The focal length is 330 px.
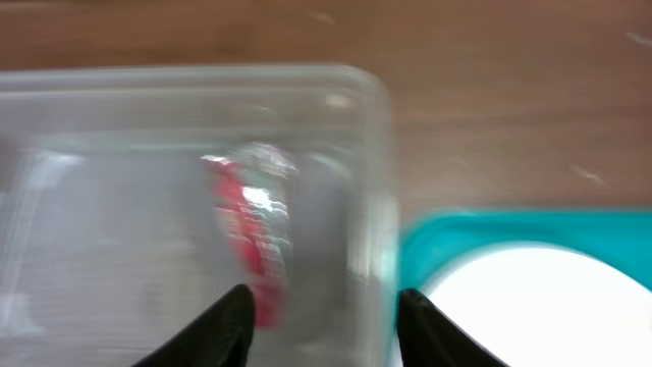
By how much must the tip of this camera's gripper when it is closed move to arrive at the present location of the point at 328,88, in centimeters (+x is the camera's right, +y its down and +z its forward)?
(0.2, -8.7, 8.6)

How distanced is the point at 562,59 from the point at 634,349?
0.220 meters

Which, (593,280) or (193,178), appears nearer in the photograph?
(593,280)

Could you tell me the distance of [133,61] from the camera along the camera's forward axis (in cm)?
32.7

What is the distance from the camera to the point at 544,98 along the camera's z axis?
0.269 m

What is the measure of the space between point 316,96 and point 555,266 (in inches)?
7.51

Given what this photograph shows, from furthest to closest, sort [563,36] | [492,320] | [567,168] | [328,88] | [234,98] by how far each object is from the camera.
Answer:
1. [563,36]
2. [567,168]
3. [492,320]
4. [234,98]
5. [328,88]

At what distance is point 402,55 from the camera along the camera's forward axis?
0.293 metres

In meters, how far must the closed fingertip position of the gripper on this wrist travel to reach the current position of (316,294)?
0.161

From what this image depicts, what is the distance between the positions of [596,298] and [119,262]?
353 millimetres

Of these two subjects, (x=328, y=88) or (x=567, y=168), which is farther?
(x=567, y=168)

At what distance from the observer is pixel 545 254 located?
0.710 feet

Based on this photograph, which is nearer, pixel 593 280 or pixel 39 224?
pixel 593 280

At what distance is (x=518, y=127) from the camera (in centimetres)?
26.6

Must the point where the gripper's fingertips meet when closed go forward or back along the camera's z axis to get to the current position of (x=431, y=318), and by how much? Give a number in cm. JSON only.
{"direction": "back", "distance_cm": 2.2}

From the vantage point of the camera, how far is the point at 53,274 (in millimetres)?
276

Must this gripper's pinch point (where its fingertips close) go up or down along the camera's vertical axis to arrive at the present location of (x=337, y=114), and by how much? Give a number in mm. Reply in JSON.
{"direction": "up", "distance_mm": 80}

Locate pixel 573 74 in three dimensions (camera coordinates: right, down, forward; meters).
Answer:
(0.204, -0.091, 0.271)

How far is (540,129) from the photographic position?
264mm

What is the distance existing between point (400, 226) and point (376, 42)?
16.7cm

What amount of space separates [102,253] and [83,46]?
220 mm

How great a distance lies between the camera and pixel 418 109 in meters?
0.279

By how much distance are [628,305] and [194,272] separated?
0.303m

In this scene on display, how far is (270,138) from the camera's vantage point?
0.273m

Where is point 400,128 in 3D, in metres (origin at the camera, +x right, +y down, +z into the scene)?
(0.062, -0.046, 0.276)

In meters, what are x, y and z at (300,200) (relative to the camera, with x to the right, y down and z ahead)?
(-0.022, 0.013, 0.267)

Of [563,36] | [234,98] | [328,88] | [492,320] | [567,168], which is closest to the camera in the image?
[328,88]
